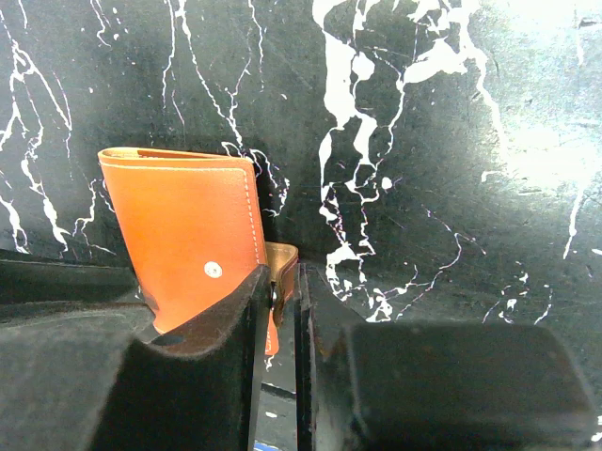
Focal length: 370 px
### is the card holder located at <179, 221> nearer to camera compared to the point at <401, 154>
no

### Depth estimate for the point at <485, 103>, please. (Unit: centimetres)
12.0

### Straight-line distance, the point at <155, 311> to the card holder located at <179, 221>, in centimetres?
6.6

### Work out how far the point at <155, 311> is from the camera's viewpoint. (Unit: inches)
7.8

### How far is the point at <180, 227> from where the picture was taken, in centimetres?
16.3

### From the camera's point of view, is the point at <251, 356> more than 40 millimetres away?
yes

